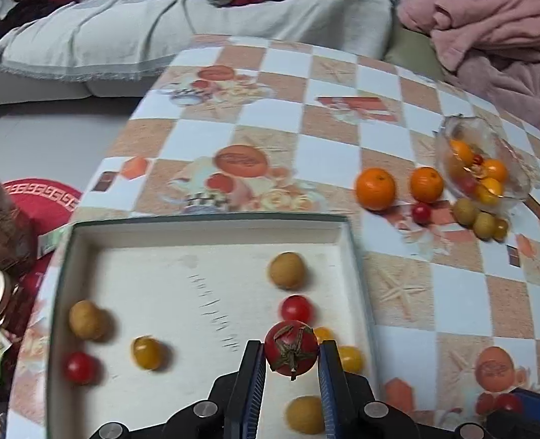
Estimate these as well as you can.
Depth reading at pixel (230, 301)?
Approximately 214mm.
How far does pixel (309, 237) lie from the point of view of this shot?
Approximately 242mm.
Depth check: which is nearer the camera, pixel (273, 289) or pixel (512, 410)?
Pixel (512, 410).
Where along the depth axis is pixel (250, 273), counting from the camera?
Approximately 228mm.
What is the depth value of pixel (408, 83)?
Approximately 415mm.
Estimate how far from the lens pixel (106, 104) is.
Approximately 1200mm.
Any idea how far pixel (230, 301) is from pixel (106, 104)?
Approximately 1346mm.
